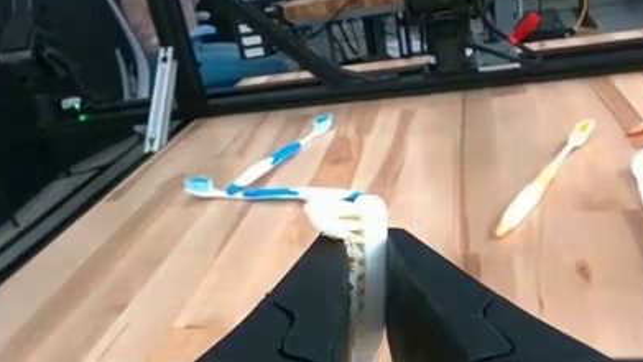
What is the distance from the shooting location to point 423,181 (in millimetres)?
472

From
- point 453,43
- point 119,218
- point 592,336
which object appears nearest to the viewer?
point 592,336

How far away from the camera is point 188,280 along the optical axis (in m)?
0.40

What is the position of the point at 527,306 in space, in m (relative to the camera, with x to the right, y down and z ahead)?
(0.119, 0.073, 0.310)

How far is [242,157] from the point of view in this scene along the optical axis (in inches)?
23.68

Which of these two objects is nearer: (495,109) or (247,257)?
(247,257)

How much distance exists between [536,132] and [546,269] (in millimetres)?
215

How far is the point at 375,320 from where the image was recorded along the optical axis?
10.5cm

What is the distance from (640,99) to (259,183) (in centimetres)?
39.6

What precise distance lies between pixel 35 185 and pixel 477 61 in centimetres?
281.2

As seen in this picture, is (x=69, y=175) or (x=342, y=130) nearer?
(x=342, y=130)

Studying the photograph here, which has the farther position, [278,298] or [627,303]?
[627,303]

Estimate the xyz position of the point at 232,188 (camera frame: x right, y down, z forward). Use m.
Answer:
(-0.085, 0.007, 0.516)

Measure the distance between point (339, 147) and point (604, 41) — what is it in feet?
1.23

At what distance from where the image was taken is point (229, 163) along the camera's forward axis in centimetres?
59.4

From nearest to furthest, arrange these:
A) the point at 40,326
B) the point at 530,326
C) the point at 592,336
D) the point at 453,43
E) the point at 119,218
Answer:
the point at 530,326 → the point at 592,336 → the point at 40,326 → the point at 119,218 → the point at 453,43

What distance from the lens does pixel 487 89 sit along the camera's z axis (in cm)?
65.1

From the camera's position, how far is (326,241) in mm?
99

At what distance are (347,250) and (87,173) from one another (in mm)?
3296

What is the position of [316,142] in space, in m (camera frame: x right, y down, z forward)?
(-0.006, -0.044, 0.600)

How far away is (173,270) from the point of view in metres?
0.42

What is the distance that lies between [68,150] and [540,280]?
3247 millimetres

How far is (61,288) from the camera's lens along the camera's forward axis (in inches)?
16.73
